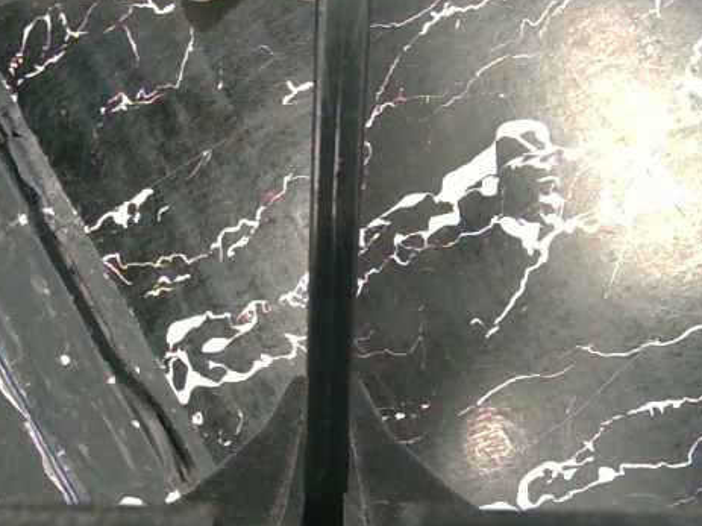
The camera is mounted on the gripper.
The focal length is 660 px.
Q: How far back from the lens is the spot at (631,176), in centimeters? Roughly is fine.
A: Around 26 centimeters
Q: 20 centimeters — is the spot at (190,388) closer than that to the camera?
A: Nope
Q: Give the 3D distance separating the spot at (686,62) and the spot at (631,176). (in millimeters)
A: Around 44 millimeters
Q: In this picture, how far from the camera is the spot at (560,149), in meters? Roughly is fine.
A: Around 0.27 meters
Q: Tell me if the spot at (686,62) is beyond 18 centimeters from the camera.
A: Yep
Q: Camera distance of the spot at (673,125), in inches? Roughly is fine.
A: Around 10 inches
